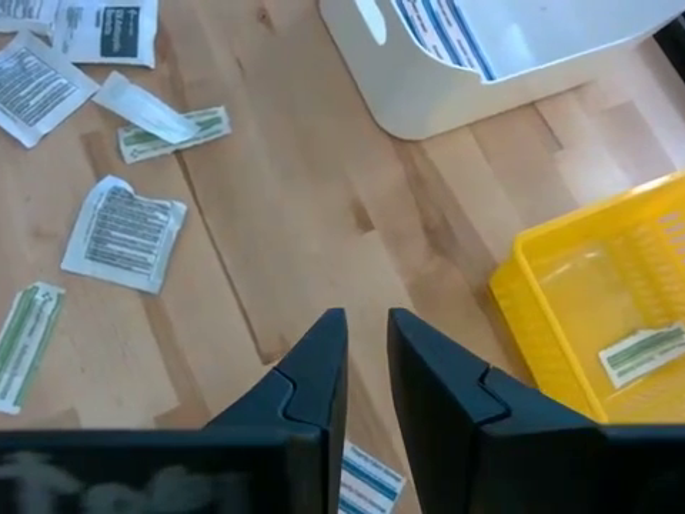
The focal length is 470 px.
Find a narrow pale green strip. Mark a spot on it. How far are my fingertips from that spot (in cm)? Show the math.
Where the fingertips would meet: at (377, 332), depth ≈ 10.9 cm
Narrow pale green strip: at (645, 350), depth ≈ 26.8 cm
Forward = object depth - fingertip depth = 26.8 - 10.9 = 15.9 cm
Right of the fingertips ≈ 17.2 cm
Down from the fingertips ≈ 3.8 cm
Distance = sqrt(forward^2 + right^2 + down^2) = sqrt(15.9^2 + 17.2^2 + 3.8^2) = 23.7 cm
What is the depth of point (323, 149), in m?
0.28
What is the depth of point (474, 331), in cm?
26.0
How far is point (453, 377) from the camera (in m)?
0.07
